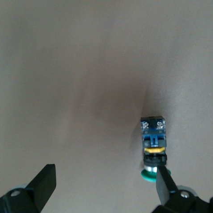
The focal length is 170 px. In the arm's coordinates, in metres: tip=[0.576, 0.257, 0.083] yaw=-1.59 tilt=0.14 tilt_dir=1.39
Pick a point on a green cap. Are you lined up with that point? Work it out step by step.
Green cap: at (150, 175)
Where the gripper would land: (119, 143)
Gap right in the picture ≈ 0.043 m
Gap up in the picture ≈ -0.031 m
Picture right, in the arm's axes = (cos(yaw), sin(yaw)) = (cos(-1.59), sin(-1.59)) = (-0.019, -1.000)
Picture up, in the arm's axes = (-sin(yaw), cos(yaw)) = (1.000, -0.019)
Move = gap right × picture right + gap up × picture up = 0.043 × (-0.019, -1.000) + (-0.031) × (1.000, -0.019) = (-0.032, -0.042) m
Goal = tip + move = (0.576, 0.257) + (-0.032, -0.042) = (0.544, 0.215) m
Distance to move = √((-0.032)² + (-0.042)²) = 0.053 m
Lined up (within 0.02 m)? 0.053 ≥ 0.02, so no
